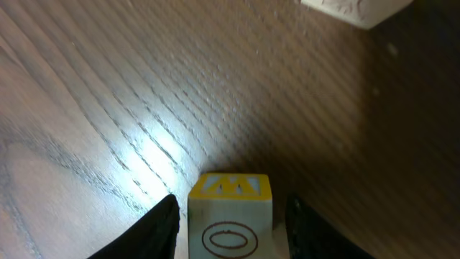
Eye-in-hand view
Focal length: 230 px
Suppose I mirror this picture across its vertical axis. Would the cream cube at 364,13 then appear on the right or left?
left
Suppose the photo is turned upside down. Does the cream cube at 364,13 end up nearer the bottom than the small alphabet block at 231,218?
yes
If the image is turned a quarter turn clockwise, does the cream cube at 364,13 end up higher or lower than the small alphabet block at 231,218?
lower
